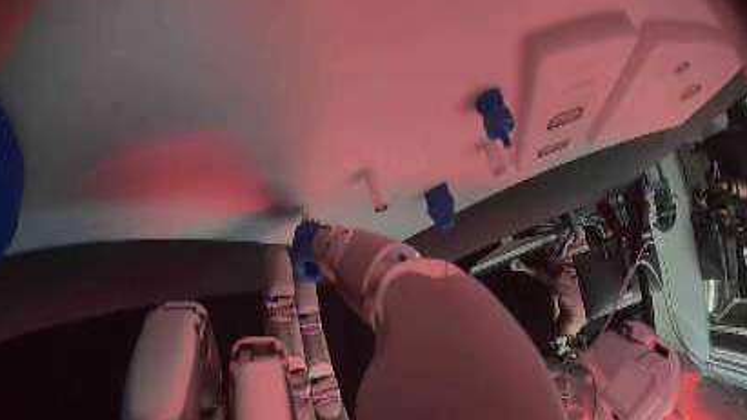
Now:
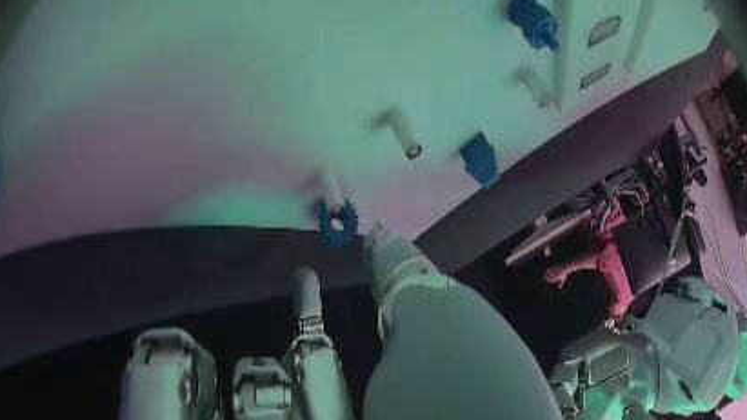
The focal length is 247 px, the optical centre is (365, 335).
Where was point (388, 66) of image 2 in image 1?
[367, 136]
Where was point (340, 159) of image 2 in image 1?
[318, 196]
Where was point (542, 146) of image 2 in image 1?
[502, 192]
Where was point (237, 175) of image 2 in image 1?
[231, 202]
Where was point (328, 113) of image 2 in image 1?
[313, 165]
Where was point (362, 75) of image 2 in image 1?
[345, 141]
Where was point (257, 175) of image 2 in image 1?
[248, 203]
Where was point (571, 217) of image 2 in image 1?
[538, 238]
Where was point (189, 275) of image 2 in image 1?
[175, 269]
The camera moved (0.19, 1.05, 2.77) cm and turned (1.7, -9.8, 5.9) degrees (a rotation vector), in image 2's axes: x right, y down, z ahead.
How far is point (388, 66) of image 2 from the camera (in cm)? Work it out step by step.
Match in image 1: (367, 136)
Lens distortion: too large to triangulate
Depth by eye ≈ 7.0 cm
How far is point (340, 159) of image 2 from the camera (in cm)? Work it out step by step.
Match in image 1: (318, 196)
Lens distortion: too large to triangulate
Depth by eye ≈ 10.6 cm
